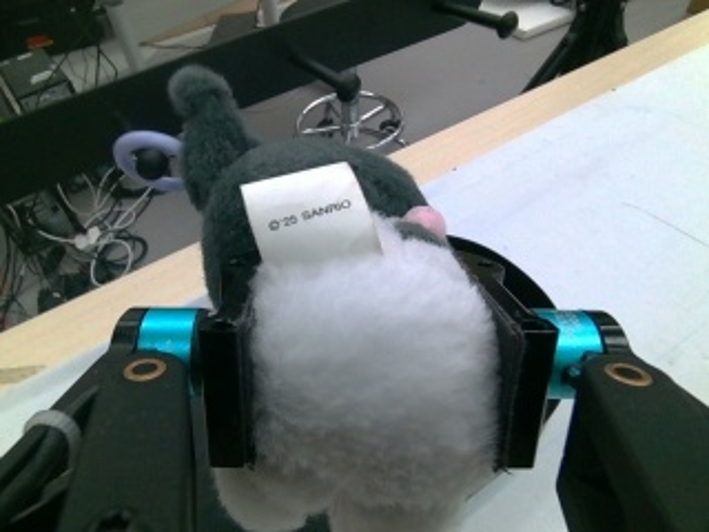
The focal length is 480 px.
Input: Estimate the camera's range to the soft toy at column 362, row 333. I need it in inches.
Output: 2.8
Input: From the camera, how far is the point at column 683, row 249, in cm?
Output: 35.1
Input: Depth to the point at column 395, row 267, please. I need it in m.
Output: 0.080
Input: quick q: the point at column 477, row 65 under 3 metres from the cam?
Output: yes
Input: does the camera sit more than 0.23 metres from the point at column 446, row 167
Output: yes
